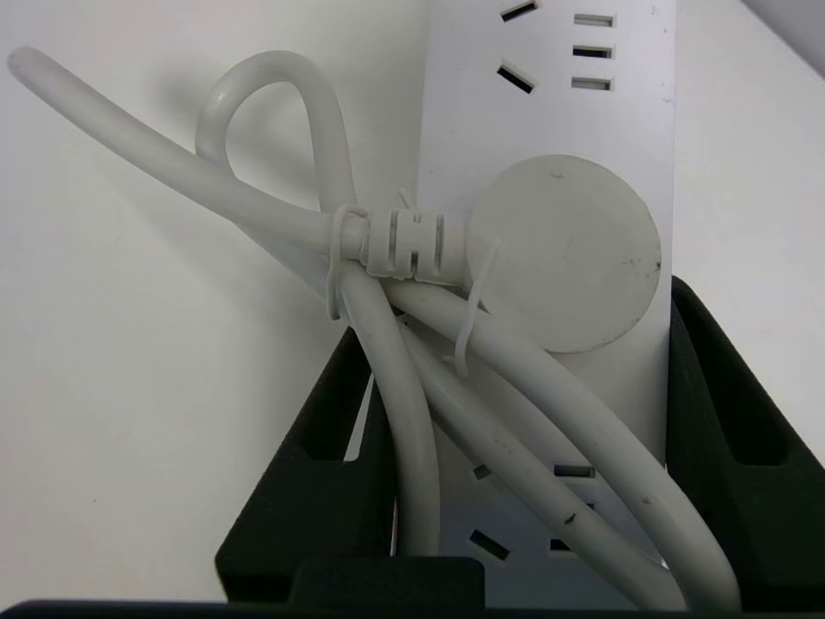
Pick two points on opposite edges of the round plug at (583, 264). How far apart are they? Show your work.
True size ≈ 3.5 cm
Edge pixels: (481, 195), (647, 307)
Size in pixels = sqrt((647 - 481)^2 + (307 - 195)^2) = 200 px
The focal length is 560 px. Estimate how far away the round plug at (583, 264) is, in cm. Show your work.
Distance = focal length * true size / size in pixels = 560 * 3.5 / 200 = 9.8 cm
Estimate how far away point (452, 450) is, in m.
0.103
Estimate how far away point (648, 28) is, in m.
0.116
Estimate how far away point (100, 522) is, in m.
0.146
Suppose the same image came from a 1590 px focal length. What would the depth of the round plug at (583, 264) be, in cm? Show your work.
Distance = focal length * true size / size in pixels = 1590 * 3.5 / 200 = 27.8 cm
